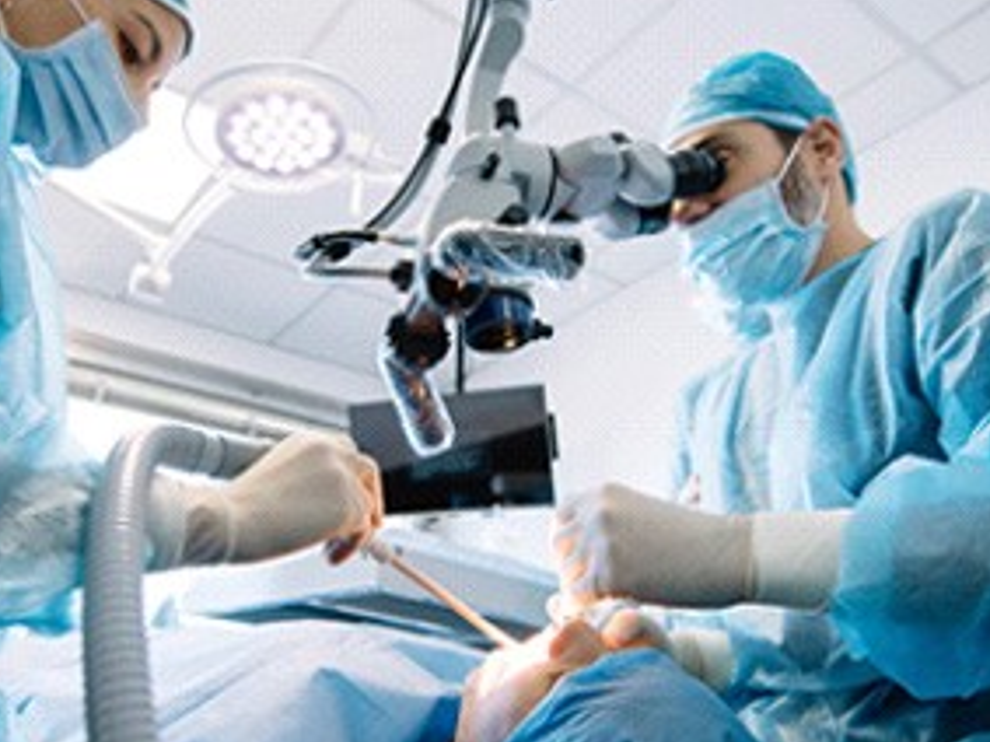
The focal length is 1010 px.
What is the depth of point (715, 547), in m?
0.749
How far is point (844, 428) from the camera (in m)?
0.862
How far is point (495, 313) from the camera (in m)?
0.736
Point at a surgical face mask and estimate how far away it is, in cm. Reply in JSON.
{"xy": [71, 92], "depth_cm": 83.9}
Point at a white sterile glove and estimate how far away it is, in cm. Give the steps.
Position in the image: (694, 551)
Edges: (550, 540), (837, 565)
Span in pixels = √((837 − 550)² + (565 − 540)²) = 288 px
True span ≈ 21.4 cm
Distance = focal length × true span / span in pixels = 1010 × 21.4 / 288 = 75.0 cm
